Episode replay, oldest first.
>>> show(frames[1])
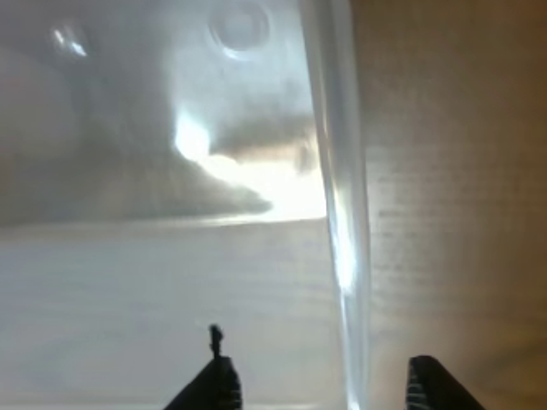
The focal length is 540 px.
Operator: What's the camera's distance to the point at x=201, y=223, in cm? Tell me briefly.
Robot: I'd say 23.0 centimetres.
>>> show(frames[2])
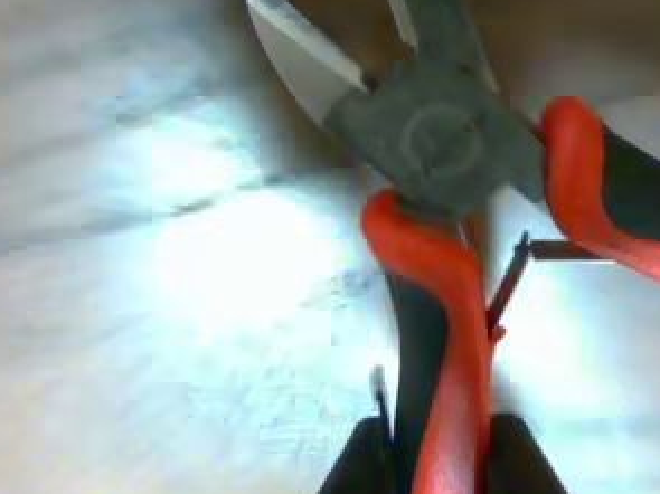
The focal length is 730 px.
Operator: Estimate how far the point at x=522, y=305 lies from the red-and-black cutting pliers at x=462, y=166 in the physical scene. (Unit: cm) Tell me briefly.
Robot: Looks like 3.3 centimetres.
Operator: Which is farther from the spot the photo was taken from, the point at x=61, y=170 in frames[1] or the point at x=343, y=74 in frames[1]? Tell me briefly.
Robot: The point at x=61, y=170 in frames[1] is farther.
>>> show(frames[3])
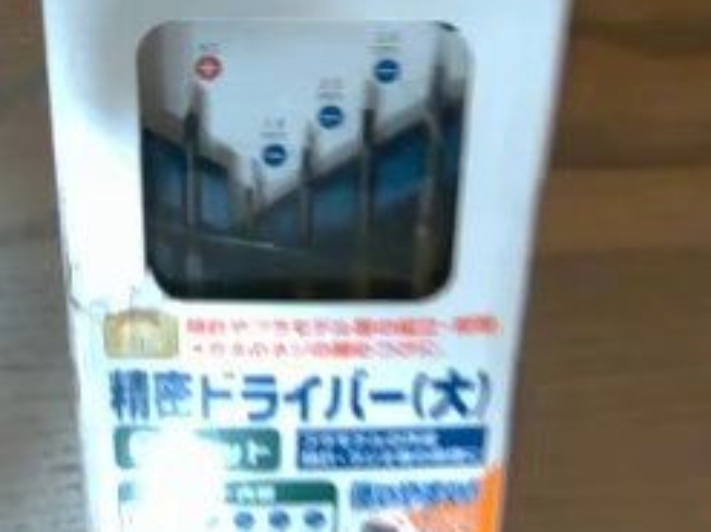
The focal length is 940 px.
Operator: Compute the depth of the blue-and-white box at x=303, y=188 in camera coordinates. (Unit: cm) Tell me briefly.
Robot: 14.8 centimetres.
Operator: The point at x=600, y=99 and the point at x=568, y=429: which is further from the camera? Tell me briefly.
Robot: The farther one is the point at x=568, y=429.
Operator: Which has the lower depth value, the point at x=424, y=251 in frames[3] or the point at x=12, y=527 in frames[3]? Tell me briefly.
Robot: Going with the point at x=424, y=251 in frames[3].
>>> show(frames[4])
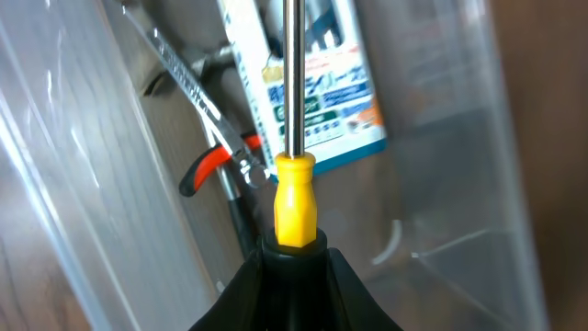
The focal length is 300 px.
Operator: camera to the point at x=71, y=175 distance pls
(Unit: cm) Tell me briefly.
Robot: It's 20.4 centimetres away.
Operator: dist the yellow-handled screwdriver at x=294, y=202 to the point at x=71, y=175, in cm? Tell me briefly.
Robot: Close to 19.7 centimetres.
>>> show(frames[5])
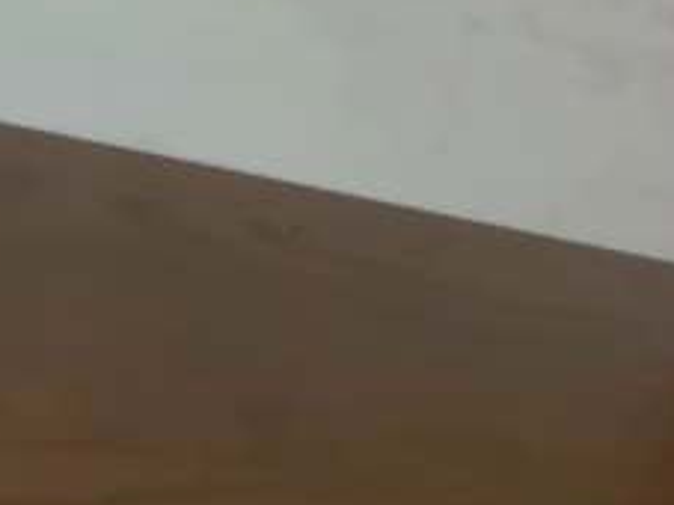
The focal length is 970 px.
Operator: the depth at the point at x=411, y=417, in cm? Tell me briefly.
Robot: 46.6 centimetres or so.
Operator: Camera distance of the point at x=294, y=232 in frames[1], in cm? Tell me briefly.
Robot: The camera is 22.6 centimetres from the point at x=294, y=232 in frames[1].
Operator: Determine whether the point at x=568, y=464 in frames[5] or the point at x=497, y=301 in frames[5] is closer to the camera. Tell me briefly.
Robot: Going with the point at x=568, y=464 in frames[5].
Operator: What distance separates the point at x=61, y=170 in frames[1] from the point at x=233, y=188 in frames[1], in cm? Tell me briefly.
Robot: My estimate is 7.0 centimetres.
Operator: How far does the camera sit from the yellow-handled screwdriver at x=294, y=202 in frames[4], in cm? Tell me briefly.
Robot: 7.9 centimetres, roughly.
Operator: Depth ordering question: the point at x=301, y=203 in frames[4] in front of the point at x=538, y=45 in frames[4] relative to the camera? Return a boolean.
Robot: true
